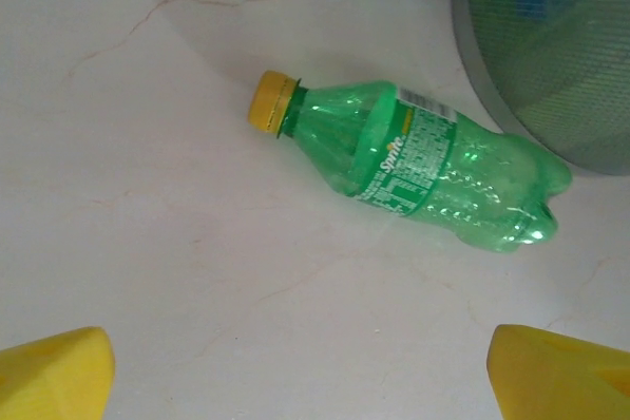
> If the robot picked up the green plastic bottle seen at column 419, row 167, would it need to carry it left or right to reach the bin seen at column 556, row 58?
right
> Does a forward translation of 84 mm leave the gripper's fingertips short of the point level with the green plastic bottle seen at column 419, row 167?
yes
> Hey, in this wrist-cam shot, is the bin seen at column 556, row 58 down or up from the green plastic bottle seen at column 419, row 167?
up
